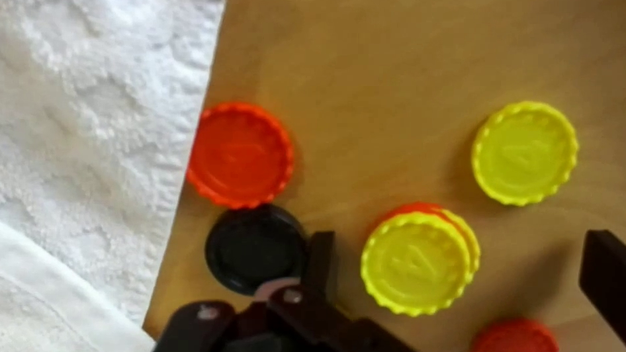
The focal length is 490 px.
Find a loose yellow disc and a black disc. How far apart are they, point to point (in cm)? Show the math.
Loose yellow disc: pixel (524, 154), depth ≈ 14.6 cm
Black disc: pixel (257, 249), depth ≈ 15.2 cm
Difference across the image ≈ 8.7 cm
Depth difference = 15.2 - 14.6 = 0.6 cm
Total distance = √(difference across the image² + depth difference²) = √(8.7² + 0.6²) = 8.7 cm
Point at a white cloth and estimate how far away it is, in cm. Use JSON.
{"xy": [77, 114], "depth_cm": 11.7}
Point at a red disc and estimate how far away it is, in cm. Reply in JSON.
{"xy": [239, 154], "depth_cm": 14.0}
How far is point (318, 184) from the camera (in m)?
0.150
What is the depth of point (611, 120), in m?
0.147
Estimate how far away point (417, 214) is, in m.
0.143
